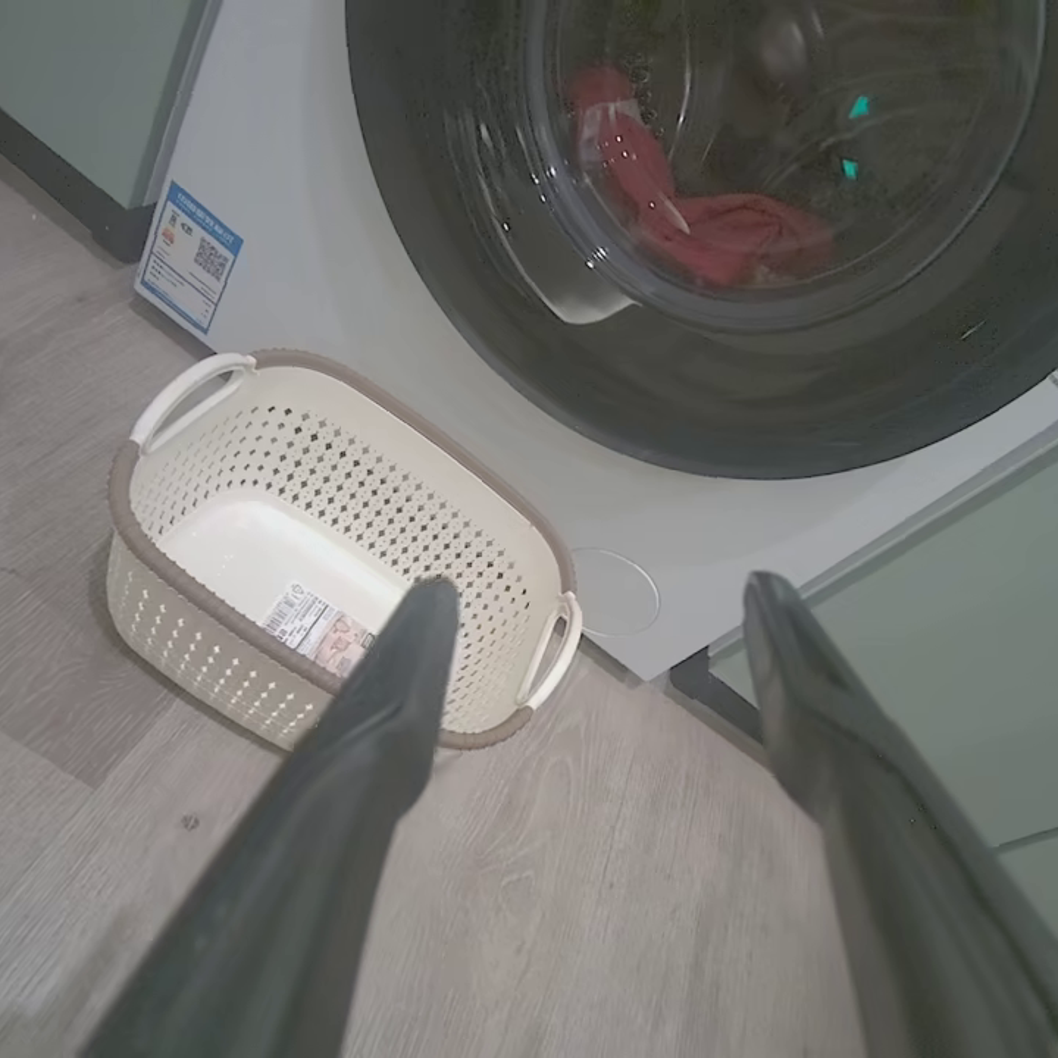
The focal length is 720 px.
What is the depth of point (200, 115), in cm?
52.7
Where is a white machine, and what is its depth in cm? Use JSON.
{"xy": [312, 252], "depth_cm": 57.1}
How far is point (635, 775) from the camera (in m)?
0.758
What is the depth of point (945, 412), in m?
0.483
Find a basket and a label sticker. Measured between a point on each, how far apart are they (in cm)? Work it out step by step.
Basket: pixel (300, 501), depth ≈ 64.1 cm
Label sticker: pixel (194, 244), depth ≈ 59.6 cm
Difference across the image ≈ 22.6 cm
Depth difference = 64.1 − 59.6 = 4.5 cm
Total distance = √(difference across the image² + depth difference²) = √(22.6² + 4.5²) = 23.0 cm
